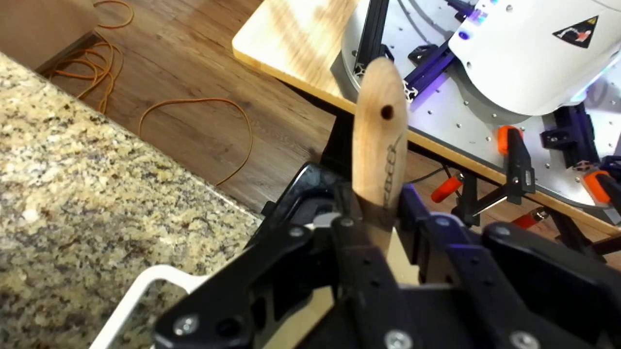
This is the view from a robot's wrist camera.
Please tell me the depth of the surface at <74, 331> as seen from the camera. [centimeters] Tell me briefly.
It's 33.0 centimetres away.
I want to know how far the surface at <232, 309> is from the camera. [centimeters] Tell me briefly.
Roughly 8.7 centimetres.
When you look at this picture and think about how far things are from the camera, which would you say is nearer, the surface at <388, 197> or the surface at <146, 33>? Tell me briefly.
It's the surface at <388, 197>.
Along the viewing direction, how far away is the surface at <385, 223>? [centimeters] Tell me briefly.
16.1 centimetres, roughly.
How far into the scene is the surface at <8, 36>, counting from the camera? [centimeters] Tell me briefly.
Its depth is about 116.2 centimetres.
